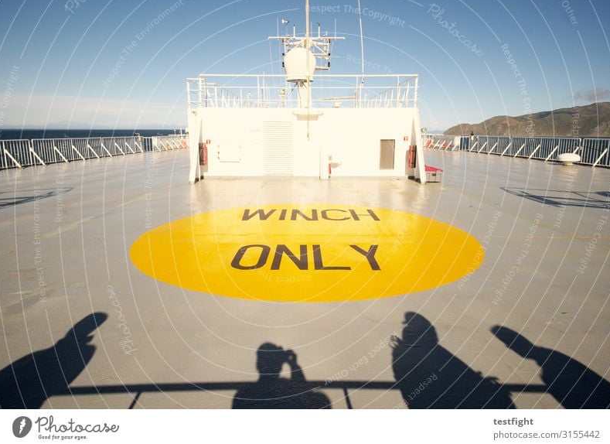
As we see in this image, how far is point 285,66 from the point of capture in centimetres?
2300

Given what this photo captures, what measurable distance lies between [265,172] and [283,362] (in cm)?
1627

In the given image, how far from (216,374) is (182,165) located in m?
24.0

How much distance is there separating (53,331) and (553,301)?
7.03 metres

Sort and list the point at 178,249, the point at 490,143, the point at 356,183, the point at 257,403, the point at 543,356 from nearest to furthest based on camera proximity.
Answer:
the point at 257,403 → the point at 543,356 → the point at 178,249 → the point at 356,183 → the point at 490,143

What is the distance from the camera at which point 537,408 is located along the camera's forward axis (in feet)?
10.2

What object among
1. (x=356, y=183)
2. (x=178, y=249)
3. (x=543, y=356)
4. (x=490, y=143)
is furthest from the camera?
(x=490, y=143)

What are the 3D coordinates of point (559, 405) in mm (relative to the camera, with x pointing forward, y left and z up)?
(3152, -2364, -1706)

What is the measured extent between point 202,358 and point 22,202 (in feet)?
40.2

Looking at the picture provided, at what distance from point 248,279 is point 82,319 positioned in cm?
245

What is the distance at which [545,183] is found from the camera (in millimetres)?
16569

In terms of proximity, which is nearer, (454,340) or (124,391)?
(124,391)

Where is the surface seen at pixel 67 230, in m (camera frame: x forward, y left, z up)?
(8.82, 6.14, -0.21)

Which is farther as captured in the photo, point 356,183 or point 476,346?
point 356,183

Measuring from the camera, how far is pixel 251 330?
4385 millimetres

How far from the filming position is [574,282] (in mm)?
5816

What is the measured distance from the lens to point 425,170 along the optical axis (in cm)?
1724

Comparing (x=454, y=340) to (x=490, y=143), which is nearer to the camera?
(x=454, y=340)

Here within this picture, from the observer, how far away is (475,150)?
40.8m

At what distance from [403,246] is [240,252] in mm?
3670

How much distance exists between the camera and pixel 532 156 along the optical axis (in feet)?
102

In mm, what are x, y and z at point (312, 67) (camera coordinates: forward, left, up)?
(23278, -530, 10564)

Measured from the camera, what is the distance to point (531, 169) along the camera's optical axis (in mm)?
22323
